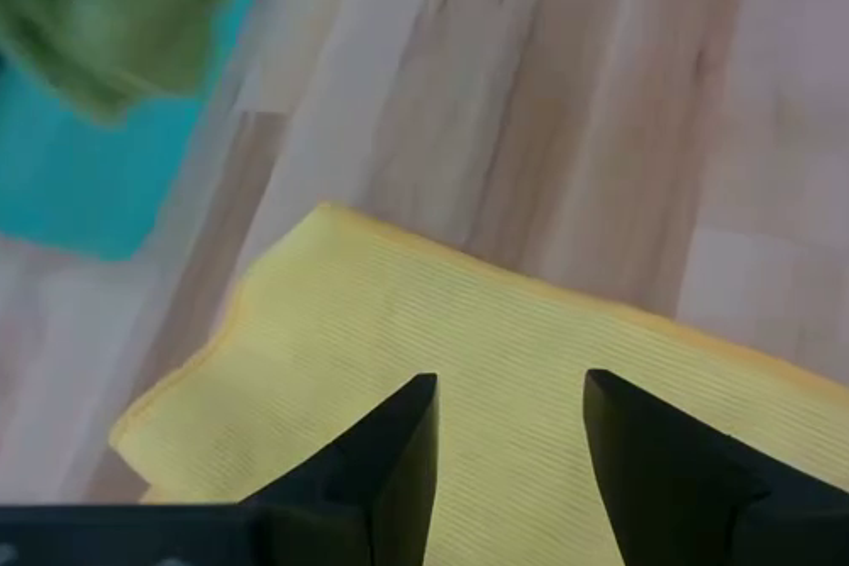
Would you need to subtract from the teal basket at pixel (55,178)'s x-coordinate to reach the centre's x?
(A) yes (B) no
(B)
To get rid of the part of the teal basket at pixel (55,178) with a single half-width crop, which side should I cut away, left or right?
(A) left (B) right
(A)
